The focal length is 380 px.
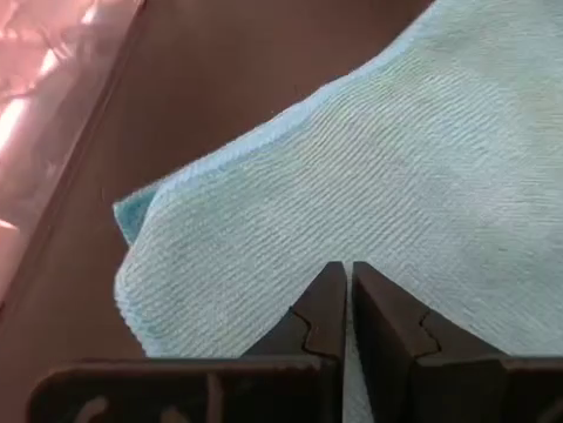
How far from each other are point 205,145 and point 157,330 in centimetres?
7.4

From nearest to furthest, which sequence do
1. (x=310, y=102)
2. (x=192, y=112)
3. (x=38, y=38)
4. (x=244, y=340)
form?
(x=244, y=340) < (x=310, y=102) < (x=192, y=112) < (x=38, y=38)

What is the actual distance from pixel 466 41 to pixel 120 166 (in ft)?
0.455

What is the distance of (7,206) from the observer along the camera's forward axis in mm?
156

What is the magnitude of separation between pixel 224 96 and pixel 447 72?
0.088 meters

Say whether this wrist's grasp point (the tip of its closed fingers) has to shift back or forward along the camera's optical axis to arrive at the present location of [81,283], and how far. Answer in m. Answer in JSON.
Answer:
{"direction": "forward", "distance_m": 0.027}

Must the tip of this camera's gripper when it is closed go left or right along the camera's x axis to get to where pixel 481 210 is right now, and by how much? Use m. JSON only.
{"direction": "right", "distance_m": 0.041}

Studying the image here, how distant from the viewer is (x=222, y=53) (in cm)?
17.2

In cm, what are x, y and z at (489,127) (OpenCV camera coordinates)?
(6.9, -2.8, 11.9)

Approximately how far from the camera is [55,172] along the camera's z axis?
0.159 metres

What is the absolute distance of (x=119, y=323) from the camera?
12.7 centimetres

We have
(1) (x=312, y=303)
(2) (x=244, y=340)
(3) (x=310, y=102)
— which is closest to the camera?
(1) (x=312, y=303)

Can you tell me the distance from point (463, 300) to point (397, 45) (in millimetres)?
91

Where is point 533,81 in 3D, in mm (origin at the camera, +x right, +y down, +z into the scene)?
(87, -45, 124)

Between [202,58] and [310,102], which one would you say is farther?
[202,58]

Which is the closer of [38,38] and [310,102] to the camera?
[310,102]

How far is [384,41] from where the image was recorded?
0.521 feet

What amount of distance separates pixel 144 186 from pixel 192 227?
4.4 cm

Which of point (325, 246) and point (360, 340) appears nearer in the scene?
point (360, 340)

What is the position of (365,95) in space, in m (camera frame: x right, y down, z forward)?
(0.029, -0.039, 0.127)

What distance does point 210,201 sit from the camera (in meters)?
0.118

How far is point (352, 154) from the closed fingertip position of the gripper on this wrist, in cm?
4.0

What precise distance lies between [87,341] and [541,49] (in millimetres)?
183

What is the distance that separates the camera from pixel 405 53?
0.132 metres

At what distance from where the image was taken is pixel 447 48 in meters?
0.131

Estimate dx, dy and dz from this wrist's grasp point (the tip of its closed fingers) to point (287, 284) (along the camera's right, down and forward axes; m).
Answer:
(-0.018, 0.001, 0.001)

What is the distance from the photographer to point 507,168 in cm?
11.4
